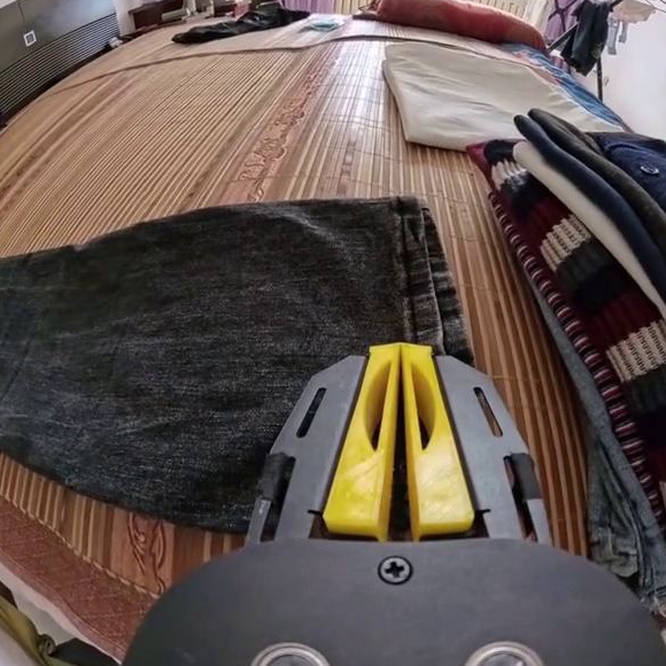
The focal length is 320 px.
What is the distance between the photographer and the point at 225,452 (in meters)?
0.153

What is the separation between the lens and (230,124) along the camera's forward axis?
15.66 inches

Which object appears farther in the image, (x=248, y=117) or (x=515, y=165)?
(x=248, y=117)

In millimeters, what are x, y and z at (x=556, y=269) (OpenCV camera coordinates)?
(145, -41, 174)

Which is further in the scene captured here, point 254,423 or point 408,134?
point 408,134

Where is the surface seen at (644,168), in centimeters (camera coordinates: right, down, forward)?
(21.7, -11.8, 13.8)

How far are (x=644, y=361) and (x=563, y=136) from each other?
0.165m

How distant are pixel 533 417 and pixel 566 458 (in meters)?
0.037

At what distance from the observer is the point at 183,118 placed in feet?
1.424

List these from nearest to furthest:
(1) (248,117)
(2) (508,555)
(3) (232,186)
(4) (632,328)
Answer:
(2) (508,555) < (4) (632,328) < (3) (232,186) < (1) (248,117)

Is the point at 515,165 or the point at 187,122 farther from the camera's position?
the point at 187,122

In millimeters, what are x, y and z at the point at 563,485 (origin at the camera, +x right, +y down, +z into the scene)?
(137, 99, 154)

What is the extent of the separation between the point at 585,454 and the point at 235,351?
0.772 feet

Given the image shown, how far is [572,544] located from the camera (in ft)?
0.442

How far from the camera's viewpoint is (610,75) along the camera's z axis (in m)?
1.558

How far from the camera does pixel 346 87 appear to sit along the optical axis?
43.1 centimetres

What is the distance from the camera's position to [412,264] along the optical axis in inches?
8.59

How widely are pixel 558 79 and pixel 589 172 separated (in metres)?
0.771

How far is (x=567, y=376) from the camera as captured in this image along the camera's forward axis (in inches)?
7.70

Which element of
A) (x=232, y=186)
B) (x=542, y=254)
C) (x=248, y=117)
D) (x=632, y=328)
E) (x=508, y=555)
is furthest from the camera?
(x=248, y=117)

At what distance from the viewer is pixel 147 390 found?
17.6cm

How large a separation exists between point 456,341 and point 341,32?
3.285ft

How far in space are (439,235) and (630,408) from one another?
7.74 inches
